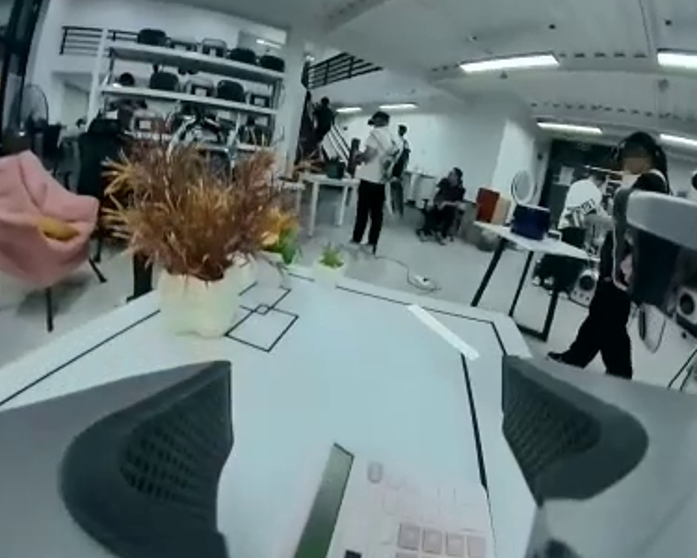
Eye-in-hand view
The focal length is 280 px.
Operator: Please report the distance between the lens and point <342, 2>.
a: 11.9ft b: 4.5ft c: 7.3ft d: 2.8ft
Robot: c: 7.3ft
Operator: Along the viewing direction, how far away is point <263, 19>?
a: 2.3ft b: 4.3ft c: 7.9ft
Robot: c: 7.9ft
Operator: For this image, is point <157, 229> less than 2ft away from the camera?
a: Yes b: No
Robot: a: Yes
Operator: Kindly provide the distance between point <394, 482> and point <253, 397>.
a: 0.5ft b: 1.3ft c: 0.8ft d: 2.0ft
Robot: a: 0.5ft
